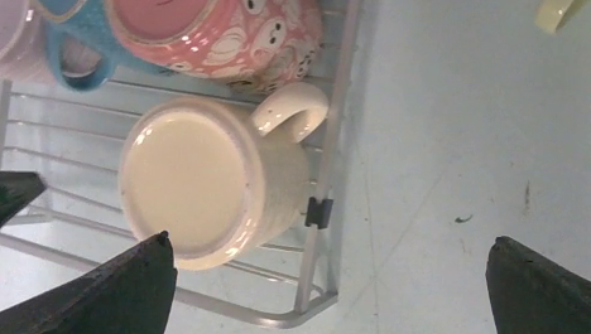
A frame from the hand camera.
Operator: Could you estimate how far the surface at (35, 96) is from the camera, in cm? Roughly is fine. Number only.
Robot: 54
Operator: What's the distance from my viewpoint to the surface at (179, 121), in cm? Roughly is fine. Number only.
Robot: 32
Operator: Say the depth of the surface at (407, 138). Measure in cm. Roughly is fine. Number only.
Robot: 40
